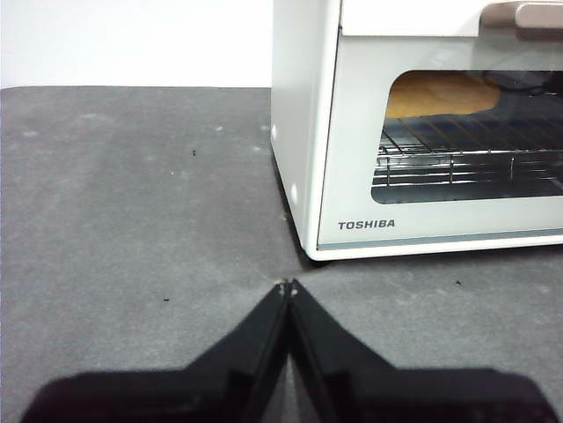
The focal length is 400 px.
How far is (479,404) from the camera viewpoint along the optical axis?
0.167 feet

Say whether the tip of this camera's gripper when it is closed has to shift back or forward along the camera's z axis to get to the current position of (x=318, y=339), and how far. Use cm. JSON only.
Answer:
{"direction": "back", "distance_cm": 3.4}

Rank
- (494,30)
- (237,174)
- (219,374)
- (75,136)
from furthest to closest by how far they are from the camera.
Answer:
(75,136) > (237,174) > (494,30) > (219,374)

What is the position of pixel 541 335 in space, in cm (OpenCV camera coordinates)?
(16.8, 8.2, 26.7)

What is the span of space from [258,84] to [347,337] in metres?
0.678

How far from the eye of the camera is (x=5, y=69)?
0.651 m

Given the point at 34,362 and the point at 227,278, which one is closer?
the point at 34,362

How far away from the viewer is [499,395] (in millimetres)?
52

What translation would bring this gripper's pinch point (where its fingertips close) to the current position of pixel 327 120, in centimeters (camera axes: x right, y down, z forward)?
(2.2, -8.2, 10.6)

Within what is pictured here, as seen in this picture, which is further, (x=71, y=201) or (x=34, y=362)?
(x=71, y=201)

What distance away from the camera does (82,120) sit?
550 millimetres

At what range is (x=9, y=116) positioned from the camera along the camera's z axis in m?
0.549

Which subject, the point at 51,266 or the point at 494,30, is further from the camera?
the point at 51,266

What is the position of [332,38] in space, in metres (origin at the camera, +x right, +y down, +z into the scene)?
(0.023, -0.088, 0.203)

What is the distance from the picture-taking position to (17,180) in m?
0.407

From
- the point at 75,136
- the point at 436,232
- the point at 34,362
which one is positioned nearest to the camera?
the point at 34,362

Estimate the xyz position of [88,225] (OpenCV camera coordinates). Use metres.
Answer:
(-0.173, 0.011, 0.348)

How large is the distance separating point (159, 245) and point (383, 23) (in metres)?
0.234

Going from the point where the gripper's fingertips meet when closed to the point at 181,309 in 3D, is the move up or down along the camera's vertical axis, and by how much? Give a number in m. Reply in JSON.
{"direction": "down", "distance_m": 0.037}

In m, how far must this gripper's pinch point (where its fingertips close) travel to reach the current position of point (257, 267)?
0.190

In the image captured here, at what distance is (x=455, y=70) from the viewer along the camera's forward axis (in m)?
0.224

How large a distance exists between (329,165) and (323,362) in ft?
0.580

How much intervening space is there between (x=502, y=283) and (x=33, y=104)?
648 millimetres

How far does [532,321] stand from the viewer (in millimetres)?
277

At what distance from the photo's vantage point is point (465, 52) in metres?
0.215

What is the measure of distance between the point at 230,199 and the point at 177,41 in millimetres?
398

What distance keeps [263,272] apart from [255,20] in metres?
0.504
